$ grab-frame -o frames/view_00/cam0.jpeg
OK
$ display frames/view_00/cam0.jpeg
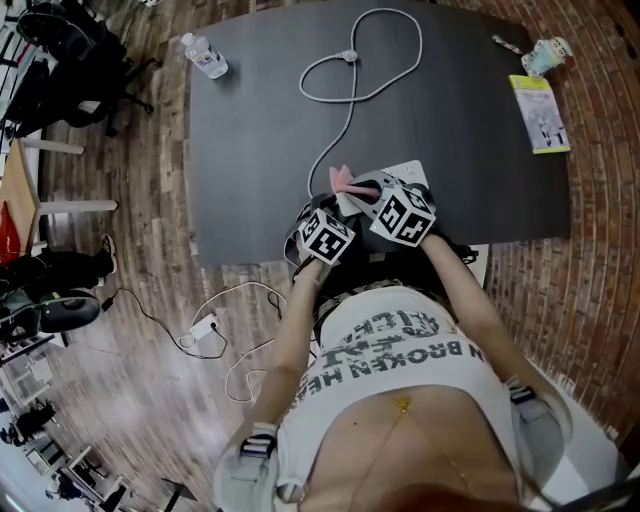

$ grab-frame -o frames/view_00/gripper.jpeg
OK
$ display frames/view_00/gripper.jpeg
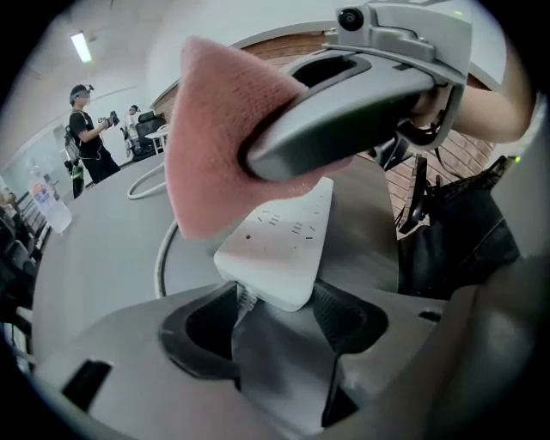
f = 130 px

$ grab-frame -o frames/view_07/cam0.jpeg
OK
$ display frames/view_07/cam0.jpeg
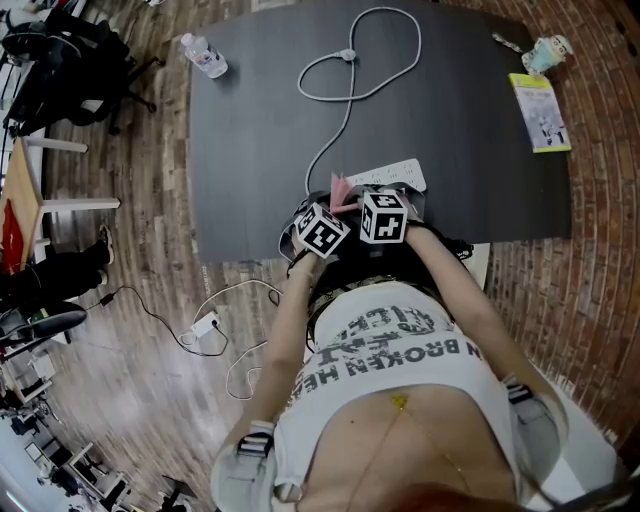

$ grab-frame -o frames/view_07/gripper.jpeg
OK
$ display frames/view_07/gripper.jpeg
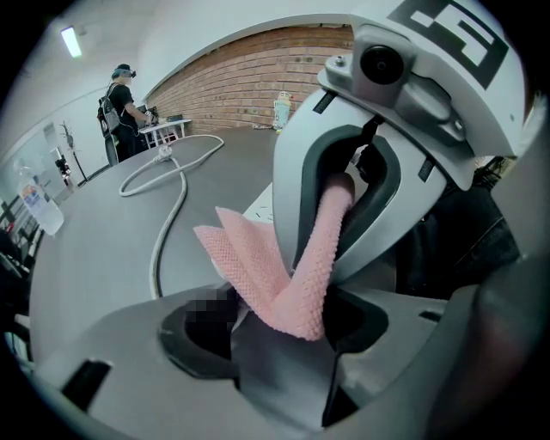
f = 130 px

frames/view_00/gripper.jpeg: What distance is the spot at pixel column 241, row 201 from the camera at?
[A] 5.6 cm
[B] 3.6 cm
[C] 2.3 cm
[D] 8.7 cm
D
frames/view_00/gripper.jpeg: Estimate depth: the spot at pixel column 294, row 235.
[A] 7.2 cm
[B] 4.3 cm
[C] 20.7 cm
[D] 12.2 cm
D
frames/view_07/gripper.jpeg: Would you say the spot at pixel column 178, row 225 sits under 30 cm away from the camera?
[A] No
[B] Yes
B
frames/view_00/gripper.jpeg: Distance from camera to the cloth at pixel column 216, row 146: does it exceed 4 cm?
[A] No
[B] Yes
B
